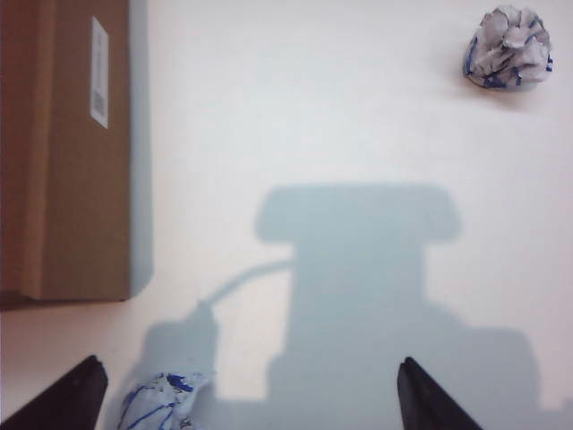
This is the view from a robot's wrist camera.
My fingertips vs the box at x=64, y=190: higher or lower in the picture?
Lower
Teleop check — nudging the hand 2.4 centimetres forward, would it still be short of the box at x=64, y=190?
Yes
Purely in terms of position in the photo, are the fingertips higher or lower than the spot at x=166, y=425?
Higher
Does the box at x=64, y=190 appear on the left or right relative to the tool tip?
left
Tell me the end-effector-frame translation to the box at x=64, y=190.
6.4 centimetres to the left, 2.1 centimetres up, 5.0 centimetres forward
